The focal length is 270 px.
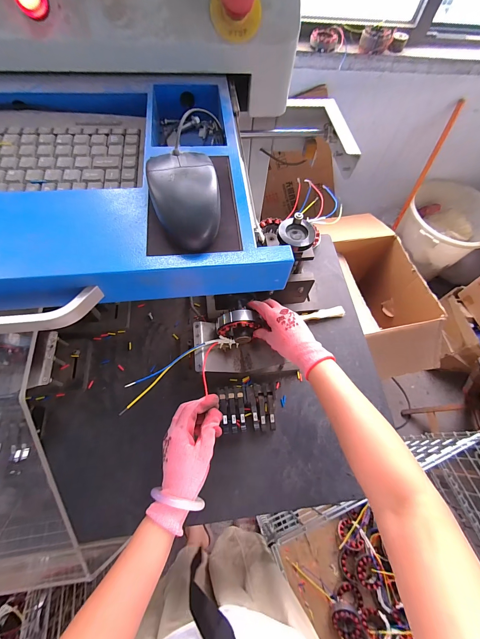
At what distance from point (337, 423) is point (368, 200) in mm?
1333

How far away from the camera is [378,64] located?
0.908 m

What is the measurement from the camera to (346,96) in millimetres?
987

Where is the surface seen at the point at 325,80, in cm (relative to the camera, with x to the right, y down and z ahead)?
(30.3, -85.0, 94.5)

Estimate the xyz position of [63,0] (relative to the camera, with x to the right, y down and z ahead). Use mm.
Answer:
(-192, -347, 289)

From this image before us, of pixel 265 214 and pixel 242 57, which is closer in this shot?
pixel 242 57

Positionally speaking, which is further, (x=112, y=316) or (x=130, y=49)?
(x=112, y=316)

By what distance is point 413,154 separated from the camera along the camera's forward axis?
3.783ft

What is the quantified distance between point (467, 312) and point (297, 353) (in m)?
1.195

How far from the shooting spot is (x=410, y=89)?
96.5 centimetres

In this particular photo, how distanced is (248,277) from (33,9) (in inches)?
14.72

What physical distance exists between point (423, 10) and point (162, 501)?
4.908ft

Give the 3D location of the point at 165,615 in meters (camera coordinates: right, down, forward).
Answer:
(-0.122, 0.484, 0.452)

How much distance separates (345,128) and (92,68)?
0.344 m

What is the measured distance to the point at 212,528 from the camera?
1.077 meters

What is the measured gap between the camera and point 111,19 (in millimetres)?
299

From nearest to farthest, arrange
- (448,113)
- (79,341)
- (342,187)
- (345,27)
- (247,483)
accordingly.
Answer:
(247,483)
(79,341)
(345,27)
(448,113)
(342,187)

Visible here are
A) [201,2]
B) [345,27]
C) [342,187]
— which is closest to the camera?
[201,2]

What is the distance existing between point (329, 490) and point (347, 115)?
1.272m

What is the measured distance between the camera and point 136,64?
32.2 cm

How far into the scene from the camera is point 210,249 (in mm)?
231

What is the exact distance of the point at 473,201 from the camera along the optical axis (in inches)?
49.42

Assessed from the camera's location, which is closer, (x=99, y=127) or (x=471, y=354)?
(x=99, y=127)
